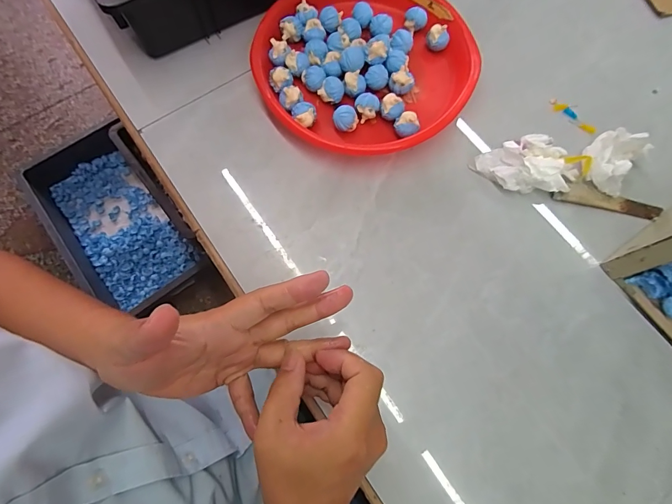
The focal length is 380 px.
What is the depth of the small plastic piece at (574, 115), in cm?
45.3
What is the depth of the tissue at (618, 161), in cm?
41.3
